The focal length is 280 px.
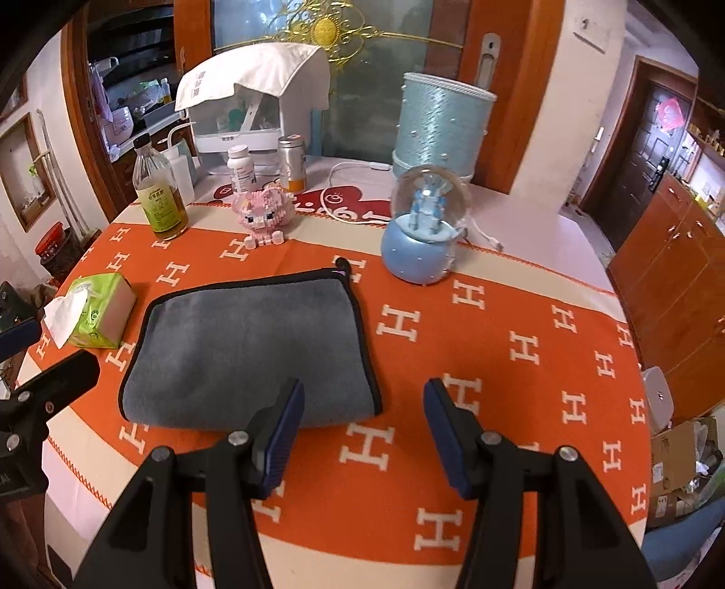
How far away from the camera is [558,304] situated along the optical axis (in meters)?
0.372

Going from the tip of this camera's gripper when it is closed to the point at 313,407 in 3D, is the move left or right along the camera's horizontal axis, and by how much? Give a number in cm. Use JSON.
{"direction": "left", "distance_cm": 4.8}

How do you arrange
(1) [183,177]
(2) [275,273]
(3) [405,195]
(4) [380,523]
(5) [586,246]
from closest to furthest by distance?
1. (4) [380,523]
2. (3) [405,195]
3. (2) [275,273]
4. (1) [183,177]
5. (5) [586,246]

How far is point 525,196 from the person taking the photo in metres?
0.572

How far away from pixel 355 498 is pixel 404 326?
0.662 feet

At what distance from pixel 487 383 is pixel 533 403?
69 millimetres

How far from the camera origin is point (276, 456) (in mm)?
78

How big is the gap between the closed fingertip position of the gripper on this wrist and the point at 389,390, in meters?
0.161

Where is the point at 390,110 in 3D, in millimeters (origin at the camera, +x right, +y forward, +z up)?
(64, 534, 481)

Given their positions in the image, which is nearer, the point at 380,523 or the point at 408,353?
the point at 380,523

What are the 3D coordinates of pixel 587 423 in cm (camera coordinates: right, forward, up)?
(29.9, 25.6, -14.9)

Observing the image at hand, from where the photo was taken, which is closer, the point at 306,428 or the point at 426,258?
the point at 306,428

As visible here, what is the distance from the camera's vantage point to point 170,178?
1.088 ft

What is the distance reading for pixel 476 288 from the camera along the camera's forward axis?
0.375 meters

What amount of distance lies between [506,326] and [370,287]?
193mm

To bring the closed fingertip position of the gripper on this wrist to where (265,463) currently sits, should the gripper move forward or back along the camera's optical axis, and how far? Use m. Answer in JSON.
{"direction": "back", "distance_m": 0.058}

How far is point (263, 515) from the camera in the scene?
195 mm

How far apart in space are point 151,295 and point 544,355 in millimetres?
573

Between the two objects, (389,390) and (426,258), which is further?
(426,258)

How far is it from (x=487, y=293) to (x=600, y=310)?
261mm

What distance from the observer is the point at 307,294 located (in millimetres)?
327

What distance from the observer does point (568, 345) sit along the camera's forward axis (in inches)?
12.84

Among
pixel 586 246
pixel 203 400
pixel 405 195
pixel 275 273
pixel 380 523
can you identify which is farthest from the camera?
pixel 586 246

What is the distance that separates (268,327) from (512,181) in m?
0.631

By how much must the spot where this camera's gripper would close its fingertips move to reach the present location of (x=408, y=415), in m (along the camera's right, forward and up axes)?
(0.045, 0.138, -0.070)

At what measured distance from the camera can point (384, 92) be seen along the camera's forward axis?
49.3cm

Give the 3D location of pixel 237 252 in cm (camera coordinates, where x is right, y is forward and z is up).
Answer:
(-19.3, 38.7, 9.1)
